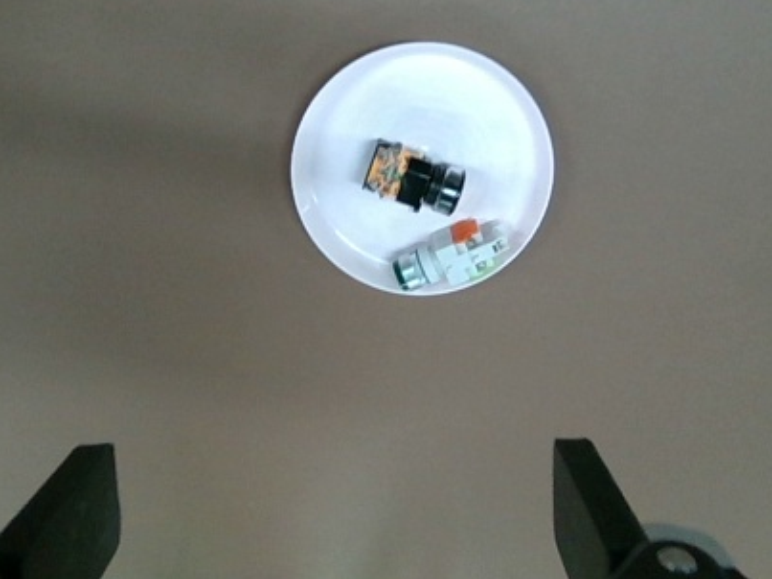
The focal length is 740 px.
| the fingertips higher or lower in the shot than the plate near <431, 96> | lower |
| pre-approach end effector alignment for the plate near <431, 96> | right by 48 millimetres, then up by 80 millimetres |
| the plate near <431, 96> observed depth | 518 millimetres |
